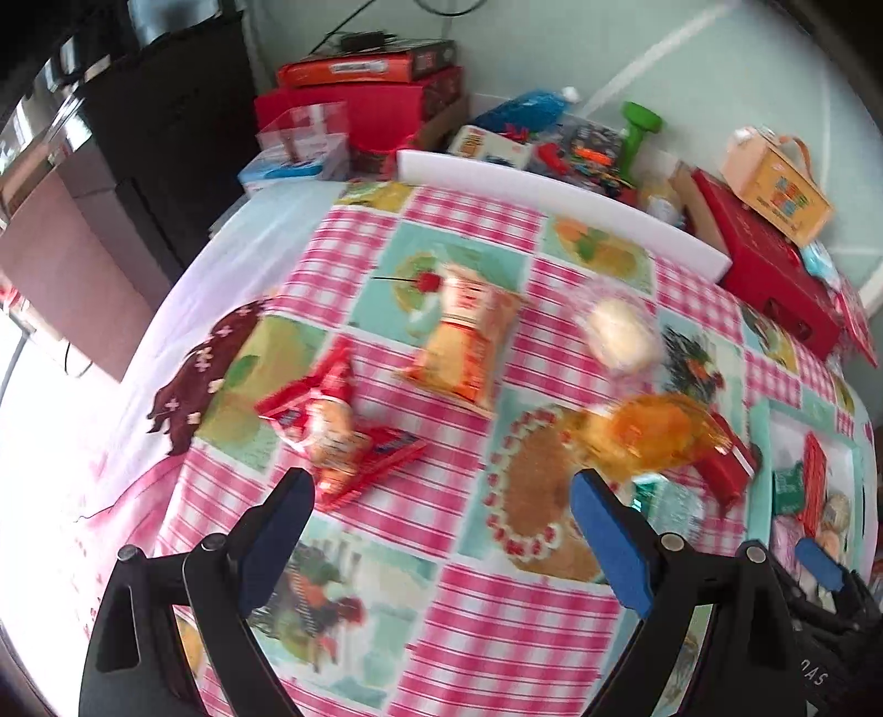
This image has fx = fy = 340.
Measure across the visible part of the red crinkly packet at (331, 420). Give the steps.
Real span ≈ 7.2 cm
Edge pixels: (301, 379), (375, 481)
Span in pixels = √((375 - 301)² + (481 - 379)²) = 126 px
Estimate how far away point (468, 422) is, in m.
0.216
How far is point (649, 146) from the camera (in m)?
0.409
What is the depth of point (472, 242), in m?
0.275
